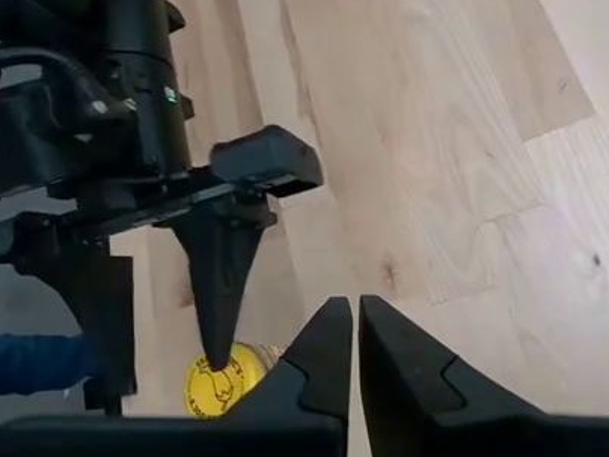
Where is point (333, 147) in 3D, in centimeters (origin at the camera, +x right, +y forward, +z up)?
(2.4, 39.7, 6.6)

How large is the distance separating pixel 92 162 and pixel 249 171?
0.063 m

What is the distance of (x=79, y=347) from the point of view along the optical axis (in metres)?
1.078

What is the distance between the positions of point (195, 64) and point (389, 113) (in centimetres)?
21.7

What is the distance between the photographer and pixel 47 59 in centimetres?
18.4

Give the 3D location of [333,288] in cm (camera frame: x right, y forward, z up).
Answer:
(2.2, 36.6, -4.5)

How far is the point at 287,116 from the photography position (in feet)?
1.389

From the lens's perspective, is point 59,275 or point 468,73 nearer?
point 59,275

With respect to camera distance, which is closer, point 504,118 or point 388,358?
point 388,358

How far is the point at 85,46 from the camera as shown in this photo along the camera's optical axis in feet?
0.766

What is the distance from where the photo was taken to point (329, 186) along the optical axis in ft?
1.280

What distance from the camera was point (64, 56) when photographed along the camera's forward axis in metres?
0.186

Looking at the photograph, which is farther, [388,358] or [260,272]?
[260,272]

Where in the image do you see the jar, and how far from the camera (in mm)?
(216, 383), 266 mm

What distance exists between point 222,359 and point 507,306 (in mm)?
191

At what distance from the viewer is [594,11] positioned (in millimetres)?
338

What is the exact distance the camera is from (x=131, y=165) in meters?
0.223

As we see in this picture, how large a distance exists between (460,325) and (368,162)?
0.460 feet
